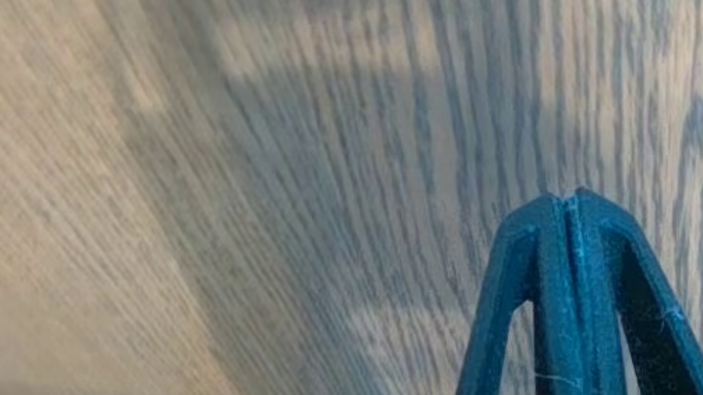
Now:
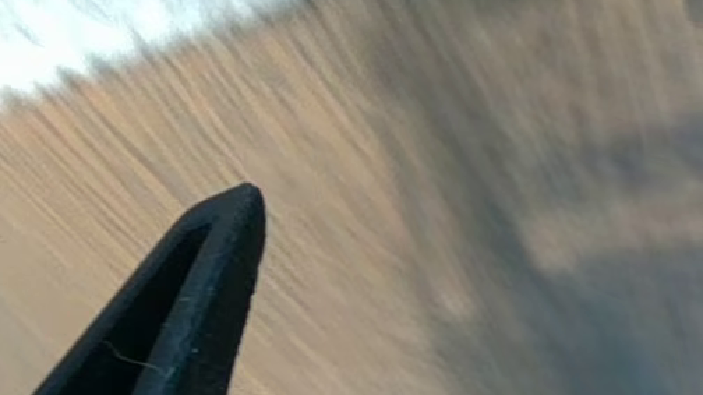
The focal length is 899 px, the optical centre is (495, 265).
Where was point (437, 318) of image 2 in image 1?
[130, 111]
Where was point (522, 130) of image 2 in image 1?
out of view
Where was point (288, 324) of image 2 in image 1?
out of view
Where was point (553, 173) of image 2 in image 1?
out of view
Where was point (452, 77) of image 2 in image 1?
out of view
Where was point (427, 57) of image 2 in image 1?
out of view
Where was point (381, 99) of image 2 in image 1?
out of view
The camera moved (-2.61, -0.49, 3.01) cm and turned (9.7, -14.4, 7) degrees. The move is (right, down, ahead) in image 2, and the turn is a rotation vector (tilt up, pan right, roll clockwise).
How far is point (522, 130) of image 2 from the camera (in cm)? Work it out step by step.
In image 1: out of view, so can't triangulate
Depth ≈ 22.5 cm
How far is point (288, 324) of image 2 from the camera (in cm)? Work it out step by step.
In image 1: out of view, so can't triangulate
Depth ≈ 31.1 cm
